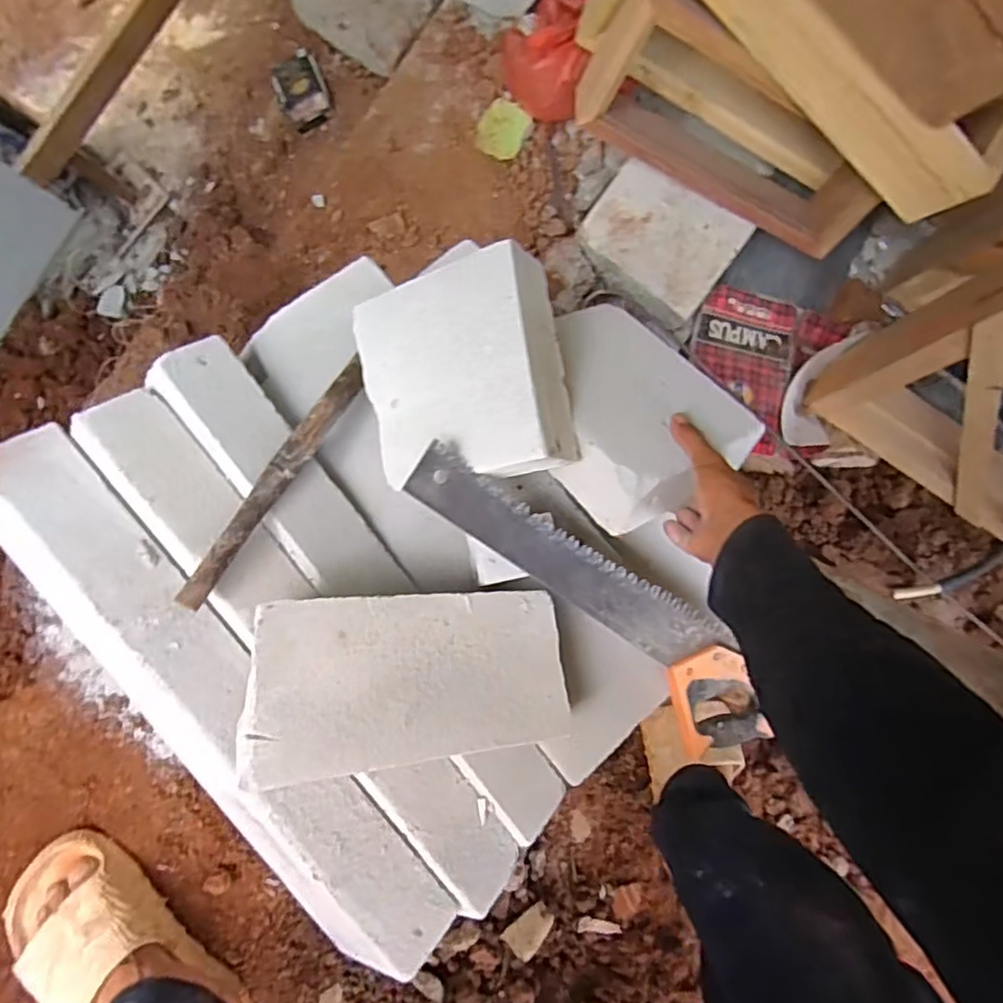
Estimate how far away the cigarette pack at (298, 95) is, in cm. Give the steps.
Edges: (287, 59), (316, 125)
Actual size ≈ 11.9 cm
Apparent size = √((316 - 287)² + (125 - 59)²) = 72 px
Focal length ≈ 640 px
Distance from the camera = focal length · actual size / apparent size = 640 · 11.9 / 72 = 105.8 cm
